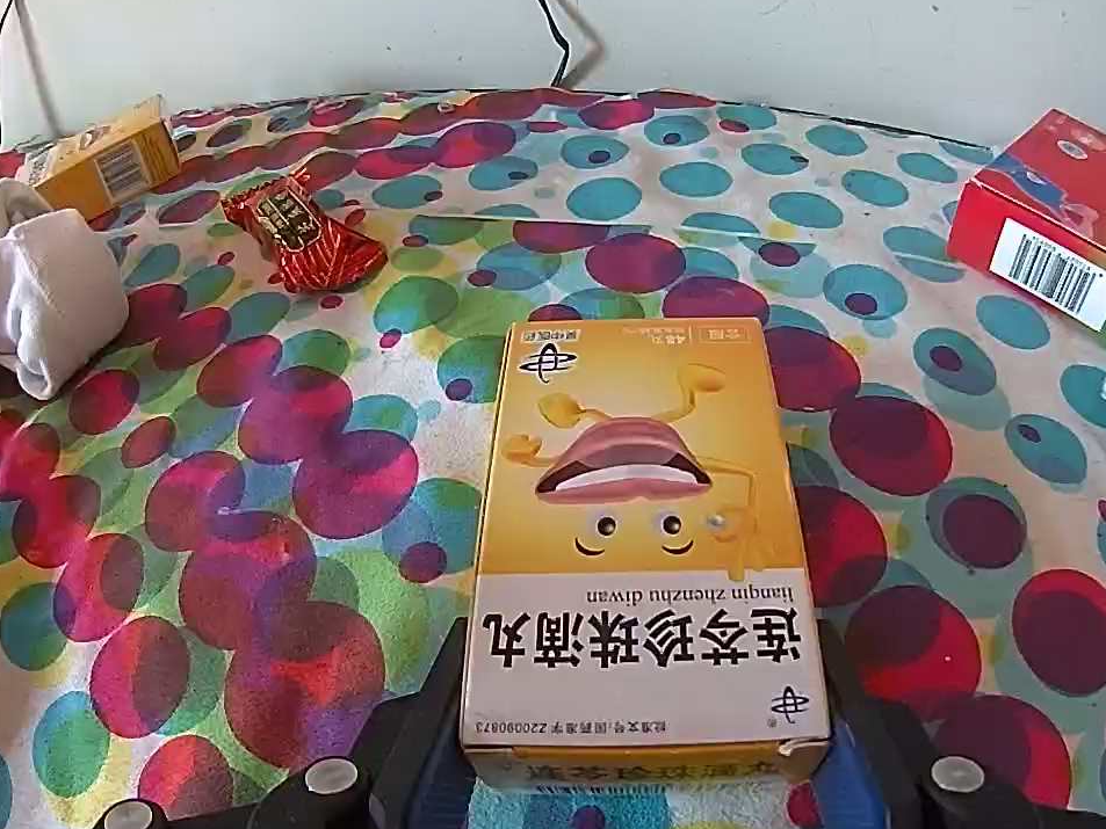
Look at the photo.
### For my depth test, please say which of the yellow box at pixel column 644, row 615 and the red-gold candy is the farther object.
red-gold candy

### What distance is the spotted cloth from the camera at, in millimetres? Roughly is fine. Just the number.
133

### Could you tell me the width of the yellow box at pixel column 644, row 615, in millimetres? Roughly is fine. Just the number.
50

### Please compute the straight-line distance between the spotted cloth at pixel column 161, row 583 and the yellow box at pixel column 644, row 615. I need it in millimetres. Roughly is fine. Just the number.
114

